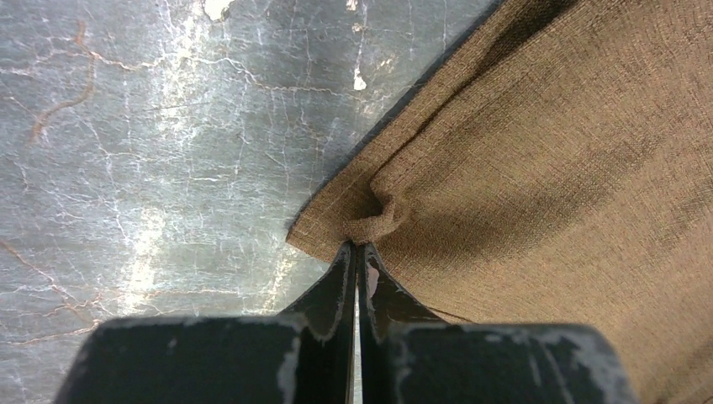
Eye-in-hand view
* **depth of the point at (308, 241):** 16.3 cm
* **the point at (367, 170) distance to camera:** 14.5 cm
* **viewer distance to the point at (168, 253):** 15.6 cm
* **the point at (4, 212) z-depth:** 13.1 cm
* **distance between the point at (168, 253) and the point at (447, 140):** 12.7 cm
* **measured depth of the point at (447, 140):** 14.1 cm
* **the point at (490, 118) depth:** 13.8 cm
